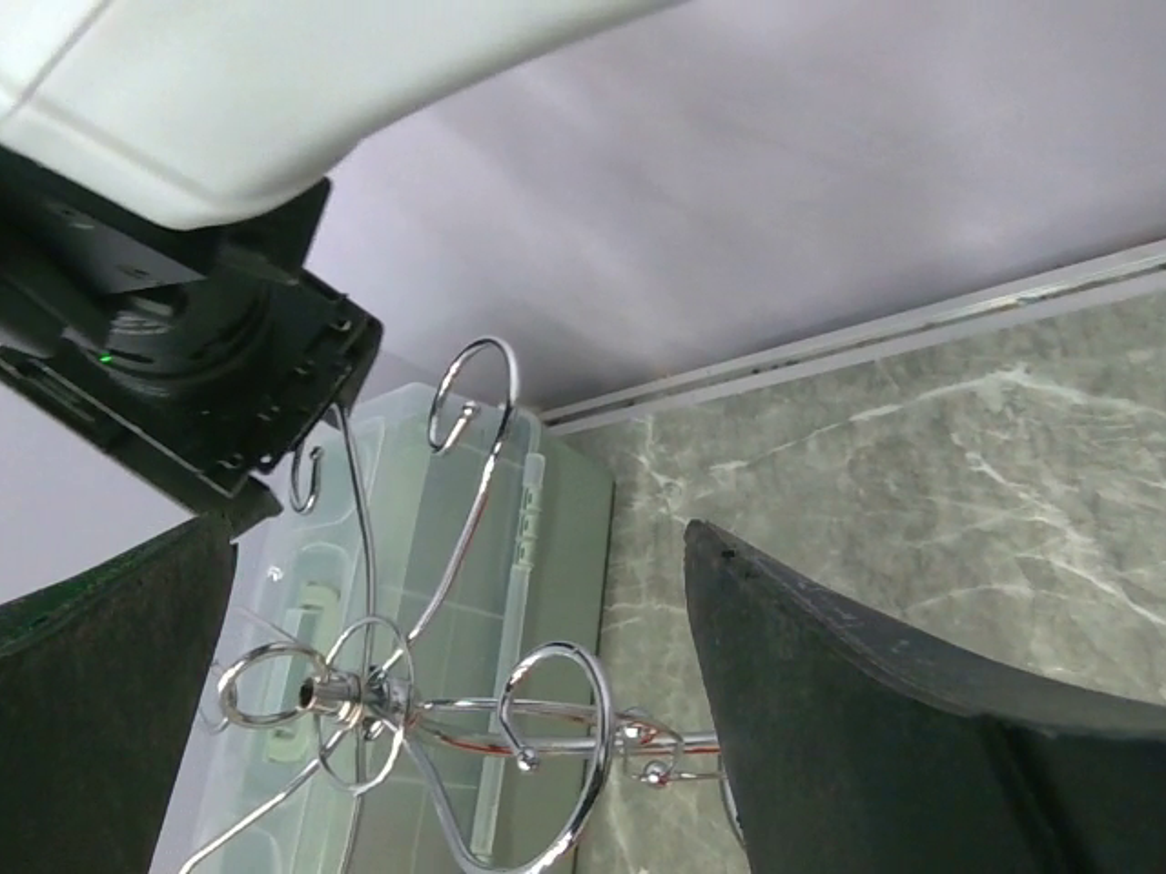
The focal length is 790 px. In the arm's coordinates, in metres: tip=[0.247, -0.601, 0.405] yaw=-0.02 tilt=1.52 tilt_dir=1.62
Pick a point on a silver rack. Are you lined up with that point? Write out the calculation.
Silver rack: pixel (367, 705)
Spot straight below the gripper: (1101, 798)
Gap right in the picture: about -0.133 m
Gap up in the picture: about 0.009 m
Picture right, in the arm's axes = (cos(yaw), sin(yaw)) = (cos(-0.02), sin(-0.02)) = (1.000, -0.020)
Picture up, in the arm's axes = (-sin(yaw), cos(yaw)) = (0.020, 1.000)
Move = gap right * picture right + gap up * picture up = -0.133 * (1.000, -0.020) + 0.009 * (0.020, 1.000) = (-0.133, 0.012) m
Target = tip + move = (0.247, -0.601) + (-0.133, 0.012) = (0.114, -0.589) m
Distance to move = sqrt((-0.133)^2 + 0.012^2) = 0.134 m
Lined up (within 0.02 m)? 0.134 >= 0.02, so no
